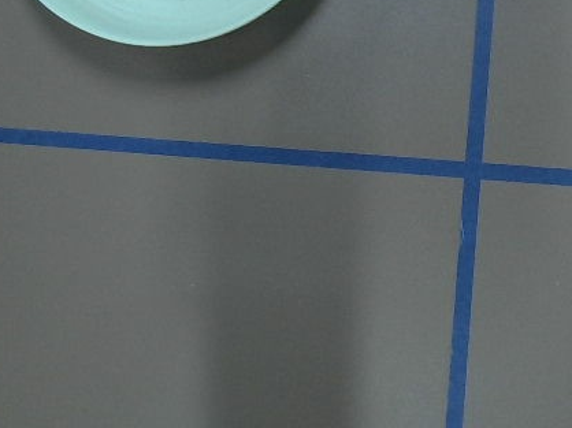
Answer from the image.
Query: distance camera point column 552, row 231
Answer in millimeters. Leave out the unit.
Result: 373
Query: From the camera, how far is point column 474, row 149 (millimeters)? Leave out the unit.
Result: 381
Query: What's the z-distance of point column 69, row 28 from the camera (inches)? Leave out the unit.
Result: 16.7
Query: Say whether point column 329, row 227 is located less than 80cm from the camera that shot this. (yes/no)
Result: Yes
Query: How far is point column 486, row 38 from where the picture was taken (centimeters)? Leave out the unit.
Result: 38.0
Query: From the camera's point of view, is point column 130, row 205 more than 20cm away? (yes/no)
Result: Yes
